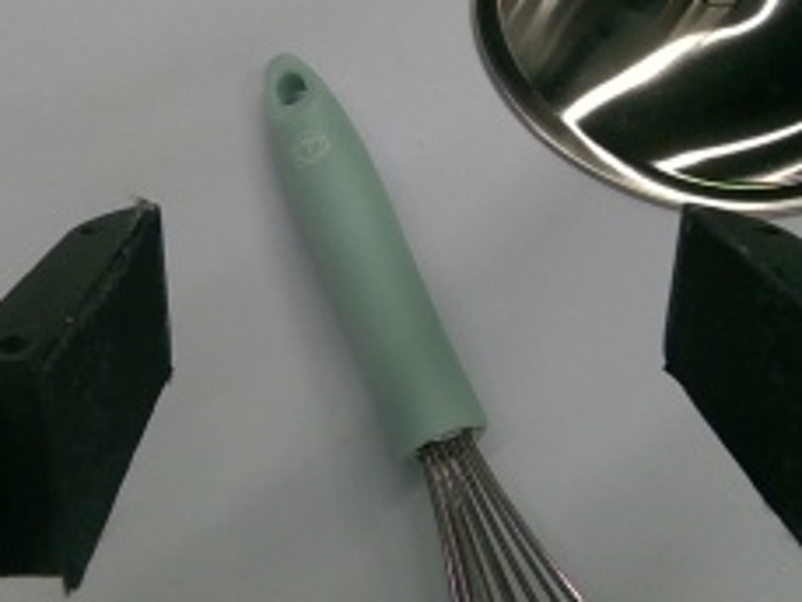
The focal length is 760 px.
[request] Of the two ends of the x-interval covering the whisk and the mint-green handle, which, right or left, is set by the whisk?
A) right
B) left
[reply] A
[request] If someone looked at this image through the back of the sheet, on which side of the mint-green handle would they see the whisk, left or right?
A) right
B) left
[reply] B
